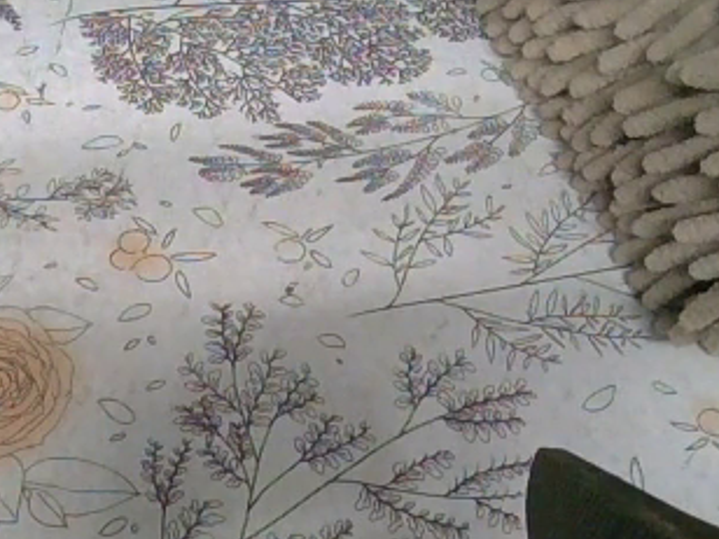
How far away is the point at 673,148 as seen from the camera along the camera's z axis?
0.766 feet

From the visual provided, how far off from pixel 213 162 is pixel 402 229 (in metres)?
0.06

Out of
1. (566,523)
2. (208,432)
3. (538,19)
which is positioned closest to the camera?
(566,523)

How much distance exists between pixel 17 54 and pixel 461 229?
139 mm

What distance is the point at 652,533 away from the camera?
10.4 centimetres

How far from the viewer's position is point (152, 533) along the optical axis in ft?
0.63

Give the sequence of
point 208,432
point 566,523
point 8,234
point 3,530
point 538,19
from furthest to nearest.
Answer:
point 538,19 > point 8,234 > point 208,432 > point 3,530 > point 566,523

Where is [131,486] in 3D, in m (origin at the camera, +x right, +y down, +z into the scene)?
(-0.051, 0.049, 0.198)

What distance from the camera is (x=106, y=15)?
28.0cm

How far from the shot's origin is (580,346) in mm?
242

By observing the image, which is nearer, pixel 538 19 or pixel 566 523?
pixel 566 523

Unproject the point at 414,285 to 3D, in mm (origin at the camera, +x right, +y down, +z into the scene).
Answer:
(14, 5, 244)

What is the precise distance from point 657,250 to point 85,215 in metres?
0.15

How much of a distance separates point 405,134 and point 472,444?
0.325ft

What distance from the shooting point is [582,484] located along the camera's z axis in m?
0.12

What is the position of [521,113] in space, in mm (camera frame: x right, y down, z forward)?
(48, -47, 287)

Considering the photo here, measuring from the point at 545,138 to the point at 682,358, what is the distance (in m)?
0.08

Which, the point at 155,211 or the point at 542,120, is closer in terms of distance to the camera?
the point at 155,211

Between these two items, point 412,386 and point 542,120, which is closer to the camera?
point 412,386

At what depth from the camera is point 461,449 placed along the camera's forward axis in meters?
0.22

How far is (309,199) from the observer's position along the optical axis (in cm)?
25.4

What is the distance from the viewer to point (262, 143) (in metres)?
0.26

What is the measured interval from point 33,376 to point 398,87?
0.466ft
